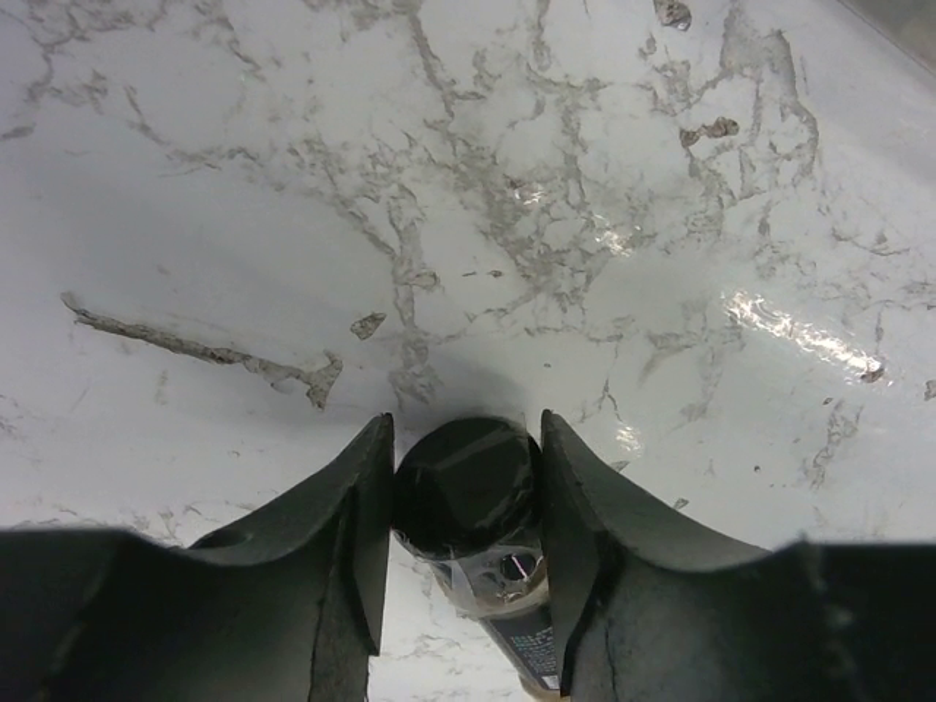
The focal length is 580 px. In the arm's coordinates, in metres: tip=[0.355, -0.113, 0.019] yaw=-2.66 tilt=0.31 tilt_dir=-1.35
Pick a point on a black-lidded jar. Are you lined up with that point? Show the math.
Black-lidded jar: at (465, 505)
Spot straight below the gripper: (470, 424)
Offset right in the picture ≈ -0.003 m
Offset up in the picture ≈ -0.003 m
Picture right, in the arm's axes = (cos(yaw), sin(yaw)) = (cos(-2.66), sin(-2.66)) = (-0.886, -0.463)
Picture up, in the arm's axes = (-sin(yaw), cos(yaw)) = (0.463, -0.886)
Move = offset right * picture right + offset up * picture up = -0.003 * (-0.886, -0.463) + (-0.003) * (0.463, -0.886) = (0.001, 0.004) m
Target = tip + move = (0.355, -0.113) + (0.001, 0.004) = (0.356, -0.109) m
Length of the move = sqrt(0.001^2 + 0.004^2) = 0.004 m
Lined up (within 0.02 m)? 0.004 < 0.02, so yes
